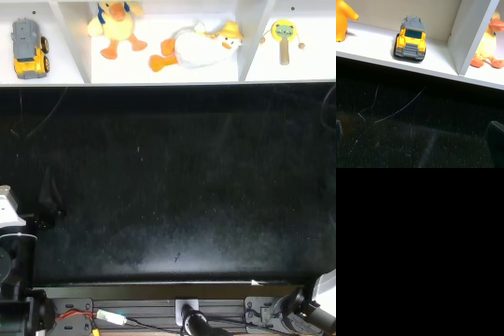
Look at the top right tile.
To line the gripper up with the plush duck at (x=487, y=43), it should move 172 mm right and 4 mm up.
To be level with the yellow truck at (x=410, y=37), the gripper must still advance 232 mm.
As shown by the wrist cam, the gripper reaches the yellow truck at (x=410, y=37) in aim by moving up.
